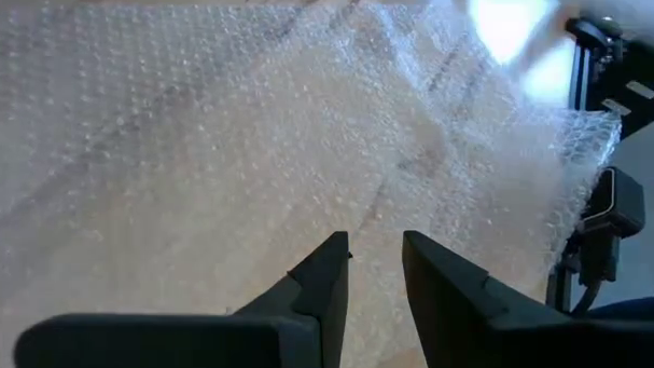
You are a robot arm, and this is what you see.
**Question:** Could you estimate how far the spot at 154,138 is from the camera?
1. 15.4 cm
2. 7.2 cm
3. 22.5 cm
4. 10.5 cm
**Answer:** 3

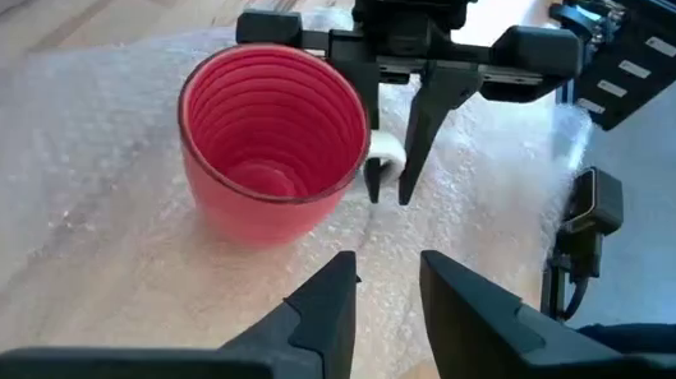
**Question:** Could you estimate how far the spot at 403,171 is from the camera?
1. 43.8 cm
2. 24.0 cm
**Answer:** 2

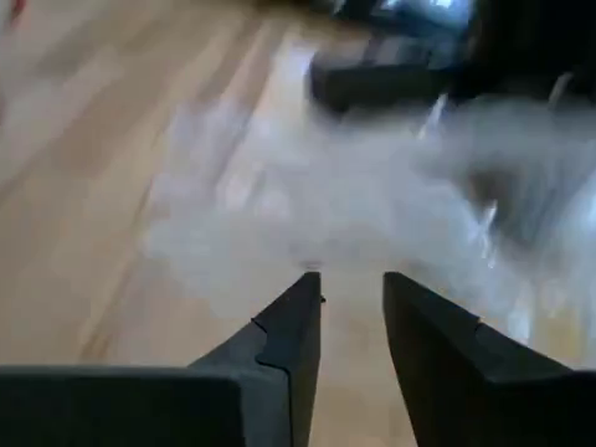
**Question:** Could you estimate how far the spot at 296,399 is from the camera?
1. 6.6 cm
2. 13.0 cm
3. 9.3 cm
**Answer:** 1

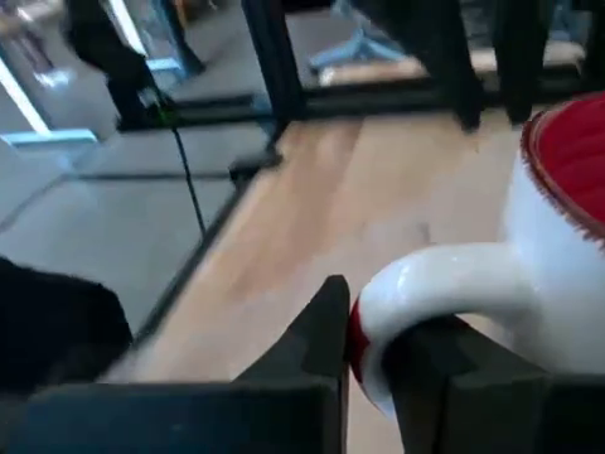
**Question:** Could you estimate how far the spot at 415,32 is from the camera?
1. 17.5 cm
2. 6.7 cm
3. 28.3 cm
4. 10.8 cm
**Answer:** 1

